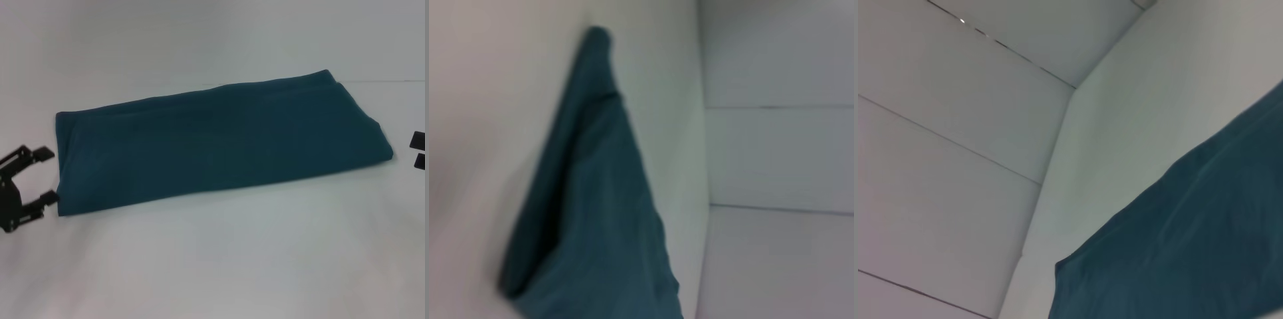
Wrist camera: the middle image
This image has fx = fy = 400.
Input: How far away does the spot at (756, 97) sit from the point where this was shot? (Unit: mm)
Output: Around 1027mm.
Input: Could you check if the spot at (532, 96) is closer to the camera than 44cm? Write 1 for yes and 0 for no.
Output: 1
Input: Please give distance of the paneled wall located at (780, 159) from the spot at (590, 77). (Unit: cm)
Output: Around 91.1cm.
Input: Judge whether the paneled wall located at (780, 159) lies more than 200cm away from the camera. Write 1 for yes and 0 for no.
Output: 0
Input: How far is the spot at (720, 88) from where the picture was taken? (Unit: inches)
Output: Around 40.7in.
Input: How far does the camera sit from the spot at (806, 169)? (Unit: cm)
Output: Around 113.1cm.
